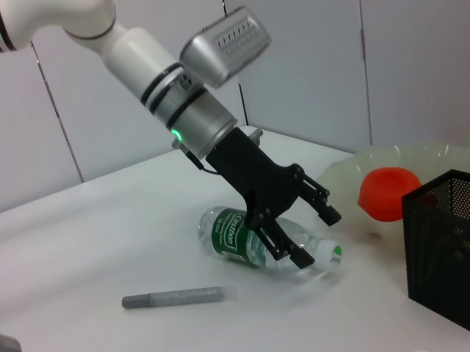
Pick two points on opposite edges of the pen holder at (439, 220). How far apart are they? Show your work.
True size ≈ 12.1 cm
Edges: (436, 178), (436, 312)
Size in pixels = 312 - 178 = 134 px
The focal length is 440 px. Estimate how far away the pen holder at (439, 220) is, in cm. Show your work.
Distance = focal length * true size / size in pixels = 440 * 12.1 / 134 = 39.7 cm
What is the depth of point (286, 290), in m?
0.479
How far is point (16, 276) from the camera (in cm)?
61.9
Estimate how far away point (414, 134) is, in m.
0.664
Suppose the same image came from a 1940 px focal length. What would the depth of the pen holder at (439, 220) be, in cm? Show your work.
Distance = focal length * true size / size in pixels = 1940 * 12.1 / 134 = 175.2 cm
